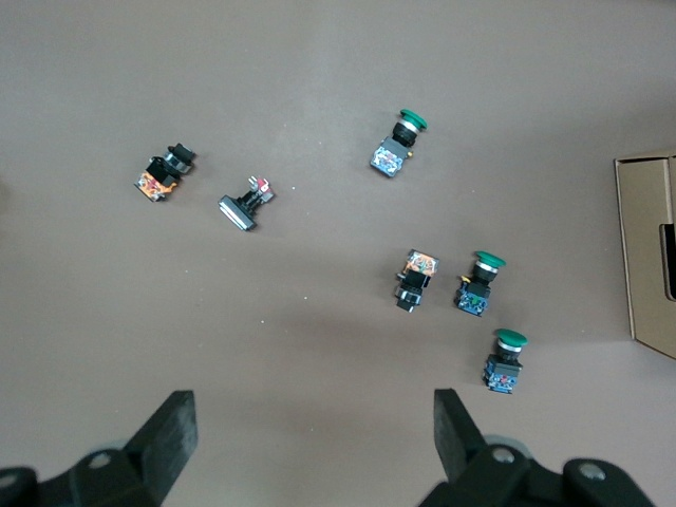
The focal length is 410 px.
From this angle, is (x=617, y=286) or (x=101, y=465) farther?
(x=617, y=286)

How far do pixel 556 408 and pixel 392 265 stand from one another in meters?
0.307

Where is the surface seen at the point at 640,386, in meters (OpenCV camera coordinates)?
(0.414, 0.181, 0.559)

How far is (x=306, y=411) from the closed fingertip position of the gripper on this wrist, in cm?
44.2

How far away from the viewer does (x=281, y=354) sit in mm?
562

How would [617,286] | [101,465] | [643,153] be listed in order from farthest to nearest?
[617,286] > [643,153] > [101,465]

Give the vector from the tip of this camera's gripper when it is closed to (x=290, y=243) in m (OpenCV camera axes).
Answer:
(-0.055, -0.075, 0.377)

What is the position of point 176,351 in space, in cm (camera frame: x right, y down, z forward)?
(-22.7, 13.3, 56.5)

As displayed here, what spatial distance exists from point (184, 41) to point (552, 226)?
0.527 meters

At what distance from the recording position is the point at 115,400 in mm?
577

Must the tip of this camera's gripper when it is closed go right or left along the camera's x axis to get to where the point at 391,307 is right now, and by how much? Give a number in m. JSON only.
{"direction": "right", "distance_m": 0.079}

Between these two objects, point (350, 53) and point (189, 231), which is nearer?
point (350, 53)

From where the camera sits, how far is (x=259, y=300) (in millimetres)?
552

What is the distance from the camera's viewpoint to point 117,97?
51.8 cm

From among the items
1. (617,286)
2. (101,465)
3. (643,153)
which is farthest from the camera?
(617,286)

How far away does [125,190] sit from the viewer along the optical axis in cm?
53.5

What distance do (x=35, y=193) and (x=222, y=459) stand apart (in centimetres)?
44.8

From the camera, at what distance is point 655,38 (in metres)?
0.498

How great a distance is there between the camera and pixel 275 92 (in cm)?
51.4

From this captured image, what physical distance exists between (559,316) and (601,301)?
0.059 m

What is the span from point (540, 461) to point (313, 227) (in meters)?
0.462

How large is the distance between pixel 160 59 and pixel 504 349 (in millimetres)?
576

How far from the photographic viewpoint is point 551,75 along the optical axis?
506 millimetres

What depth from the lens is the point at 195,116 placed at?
1.706 ft

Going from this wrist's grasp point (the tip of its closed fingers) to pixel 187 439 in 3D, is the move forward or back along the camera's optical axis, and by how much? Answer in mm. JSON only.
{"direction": "back", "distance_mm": 18}

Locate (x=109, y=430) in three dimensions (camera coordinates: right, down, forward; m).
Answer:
(-0.334, 0.253, 0.584)

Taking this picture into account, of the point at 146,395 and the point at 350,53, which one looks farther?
the point at 146,395
